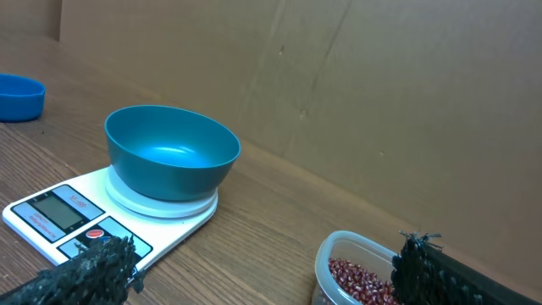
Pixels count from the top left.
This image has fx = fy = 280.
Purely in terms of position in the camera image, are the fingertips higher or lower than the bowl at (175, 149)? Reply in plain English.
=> The fingertips are lower in the camera image.
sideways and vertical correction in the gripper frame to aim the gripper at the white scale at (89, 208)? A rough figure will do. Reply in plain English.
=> You'd move 20cm to the left and 11cm down.
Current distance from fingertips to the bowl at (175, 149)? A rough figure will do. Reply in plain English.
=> That's about 36cm.
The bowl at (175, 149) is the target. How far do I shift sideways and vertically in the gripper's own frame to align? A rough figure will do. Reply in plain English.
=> Go 14cm to the left and 10cm down.
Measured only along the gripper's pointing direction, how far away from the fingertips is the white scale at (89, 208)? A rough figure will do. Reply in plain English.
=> Roughly 17cm ahead of the tips.
